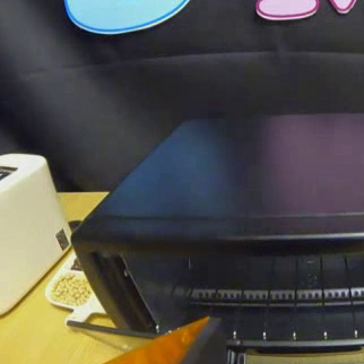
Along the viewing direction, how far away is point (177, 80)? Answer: 70.3 cm
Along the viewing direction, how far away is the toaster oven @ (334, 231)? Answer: 16.7 cm
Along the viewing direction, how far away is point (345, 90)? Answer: 63.6 cm
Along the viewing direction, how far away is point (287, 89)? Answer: 66.3 cm
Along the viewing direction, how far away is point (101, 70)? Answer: 72.3 cm
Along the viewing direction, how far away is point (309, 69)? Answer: 63.5 cm
